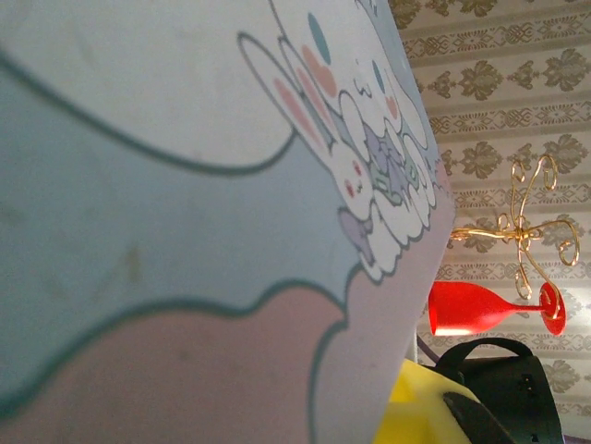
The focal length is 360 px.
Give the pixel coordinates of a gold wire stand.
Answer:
(517, 222)

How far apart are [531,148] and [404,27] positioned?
31.6 cm

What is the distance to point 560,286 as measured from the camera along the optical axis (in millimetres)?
663

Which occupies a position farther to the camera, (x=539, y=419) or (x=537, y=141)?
(x=537, y=141)

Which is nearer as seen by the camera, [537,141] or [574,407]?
[537,141]

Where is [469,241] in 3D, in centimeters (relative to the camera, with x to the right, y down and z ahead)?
(32.8, 3.7, 68.7)

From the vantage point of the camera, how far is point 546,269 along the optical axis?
2.181 ft

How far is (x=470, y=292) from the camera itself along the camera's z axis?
1.719ft

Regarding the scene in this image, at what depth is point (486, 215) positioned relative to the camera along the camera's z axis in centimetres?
67.2

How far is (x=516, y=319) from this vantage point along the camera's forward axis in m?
0.690

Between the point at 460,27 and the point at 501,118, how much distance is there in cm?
17.8

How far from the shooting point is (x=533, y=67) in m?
0.617

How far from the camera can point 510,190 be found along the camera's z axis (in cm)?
65.6

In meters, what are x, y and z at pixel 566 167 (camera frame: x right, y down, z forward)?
(0.475, -0.097, 0.631)

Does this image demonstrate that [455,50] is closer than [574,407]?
Yes

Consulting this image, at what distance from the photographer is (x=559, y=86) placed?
0.614m

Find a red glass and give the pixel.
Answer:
(485, 310)

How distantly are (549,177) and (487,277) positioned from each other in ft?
0.701

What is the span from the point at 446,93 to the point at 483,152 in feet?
0.414
